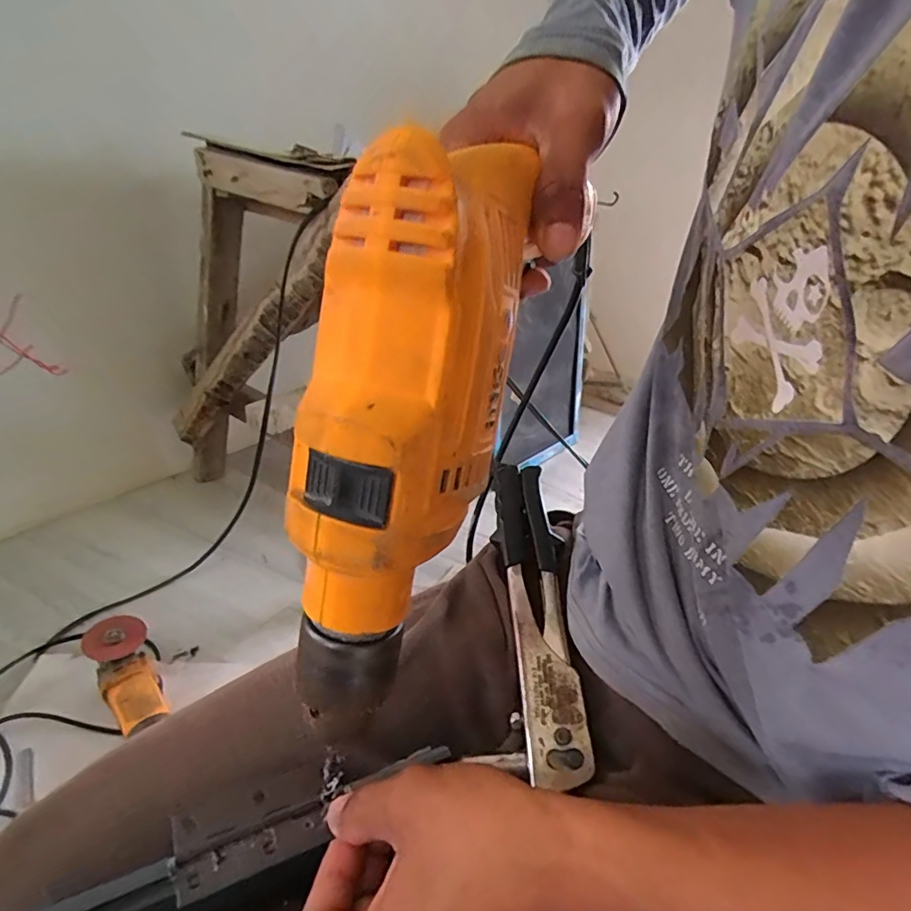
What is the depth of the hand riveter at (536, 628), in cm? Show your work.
Edge pixels: (519, 469), (565, 793)
Actual size ≈ 23.2 cm
Size in the image = √((565 - 519)² + (793 - 469)²) = 327 px
Focal length ≈ 510 px
Depth = focal length × actual size / size in the image = 510 × 23.2 / 327 = 36.2 cm
